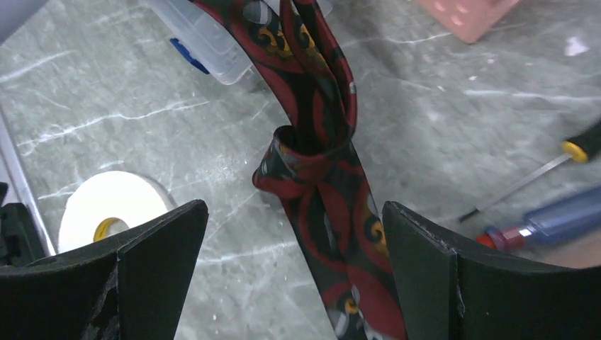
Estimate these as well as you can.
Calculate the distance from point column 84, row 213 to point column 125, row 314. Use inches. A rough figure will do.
It comes to 9 inches.

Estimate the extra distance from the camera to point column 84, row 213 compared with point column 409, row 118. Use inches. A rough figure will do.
2 inches, approximately.

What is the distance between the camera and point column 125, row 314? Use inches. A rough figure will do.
Around 3 inches.

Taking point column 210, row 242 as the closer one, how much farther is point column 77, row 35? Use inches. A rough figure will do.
2 inches.

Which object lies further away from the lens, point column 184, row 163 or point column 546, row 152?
Point column 184, row 163 is further.

